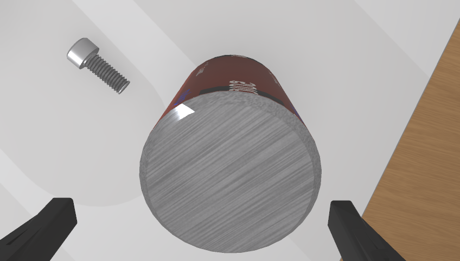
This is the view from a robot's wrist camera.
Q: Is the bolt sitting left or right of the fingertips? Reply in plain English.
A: That's left.
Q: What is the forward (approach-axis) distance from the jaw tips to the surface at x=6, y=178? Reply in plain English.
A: 0.130 metres from the fingertips.
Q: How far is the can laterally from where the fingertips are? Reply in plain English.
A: 0.010 metres right, more or less.
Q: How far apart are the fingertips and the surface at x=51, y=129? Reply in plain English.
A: The gap is 0.181 metres.
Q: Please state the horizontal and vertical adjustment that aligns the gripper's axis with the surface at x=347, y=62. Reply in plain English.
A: Jog 0.088 metres right and 0.030 metres up.
